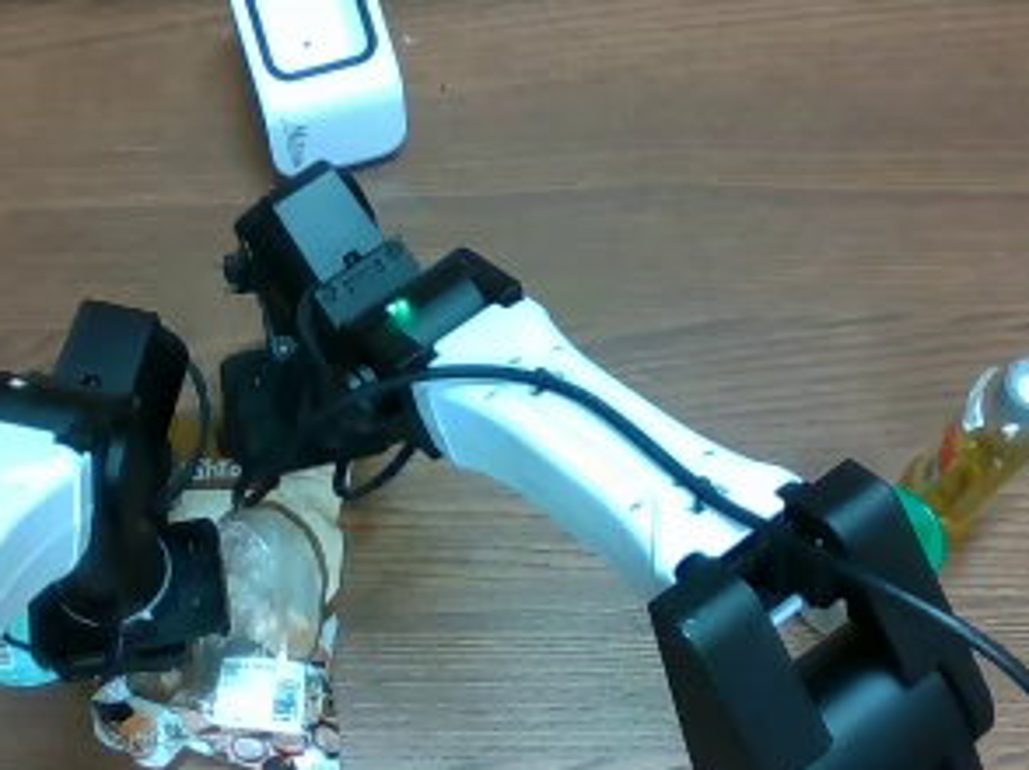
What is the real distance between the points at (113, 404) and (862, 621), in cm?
30.4
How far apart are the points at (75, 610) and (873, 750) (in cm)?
38.8
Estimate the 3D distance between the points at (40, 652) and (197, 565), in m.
0.090
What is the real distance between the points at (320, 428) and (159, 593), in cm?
11.8
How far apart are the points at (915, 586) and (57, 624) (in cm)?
43.6
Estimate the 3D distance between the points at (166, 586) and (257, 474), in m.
0.082
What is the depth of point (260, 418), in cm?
83.9
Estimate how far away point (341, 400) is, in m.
0.711
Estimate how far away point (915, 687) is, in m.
0.556
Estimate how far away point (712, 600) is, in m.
0.525
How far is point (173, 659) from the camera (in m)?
0.818
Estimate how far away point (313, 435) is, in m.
0.830
